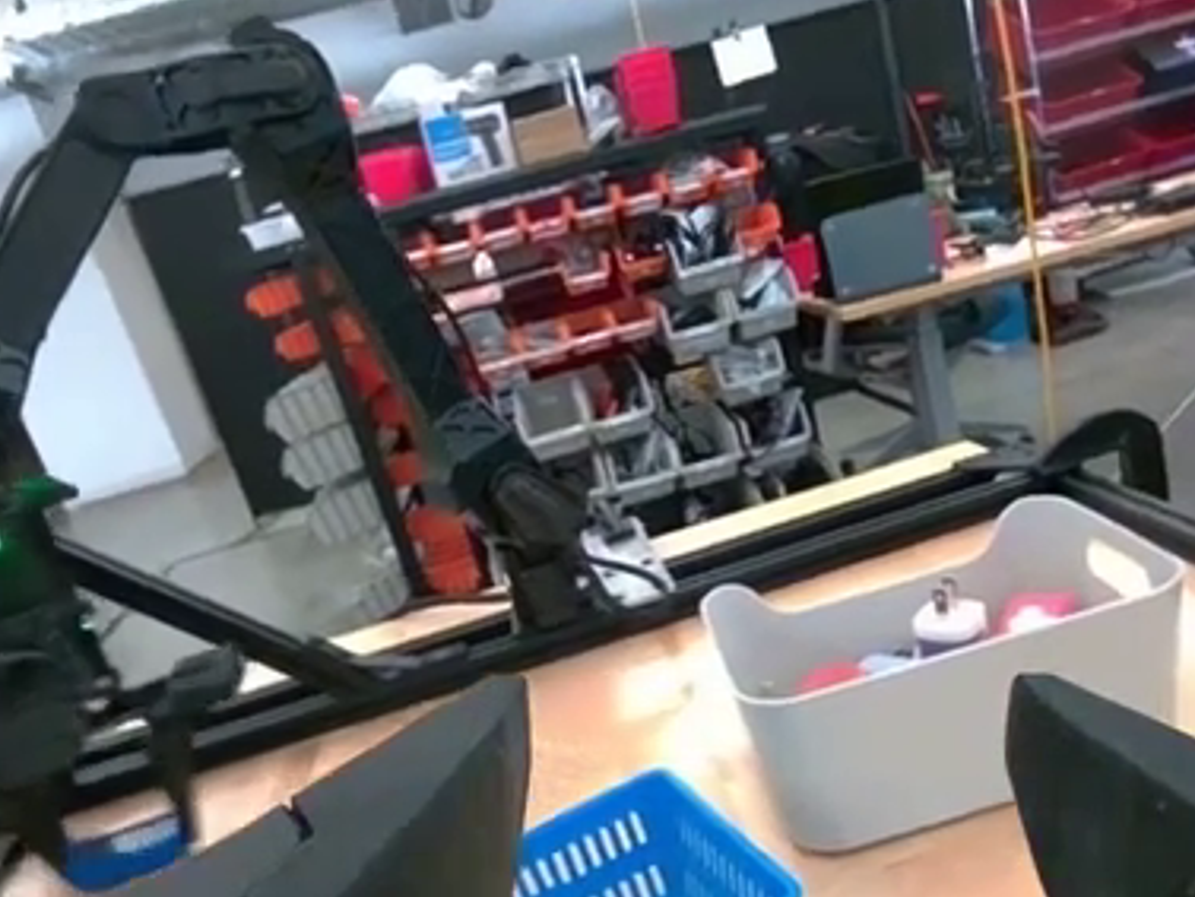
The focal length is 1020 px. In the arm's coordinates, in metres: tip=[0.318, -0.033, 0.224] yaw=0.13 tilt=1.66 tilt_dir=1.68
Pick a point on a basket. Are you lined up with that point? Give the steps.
Basket: at (638, 863)
Where the gripper would land if lowered vertically: below the picture
Error right in the picture ≈ -0.072 m
Error up in the picture ≈ 0.273 m
Picture right, in the arm's axes = (cos(yaw), sin(yaw)) = (cos(0.13), sin(0.13)) = (0.992, 0.130)
Picture up, in the arm's axes = (-sin(yaw), cos(yaw)) = (-0.130, 0.992)
Move = error right × picture right + error up × picture up = -0.072 × (0.992, 0.130) + 0.273 × (-0.130, 0.992) = (-0.107, 0.261) m
Goal = tip + move = (0.318, -0.033) + (-0.107, 0.261) = (0.211, 0.228) m
Length of the move = √((-0.107)² + 0.261²) = 0.282 m
Lined up (within 0.02 m)? 0.282 ≥ 0.02, so no
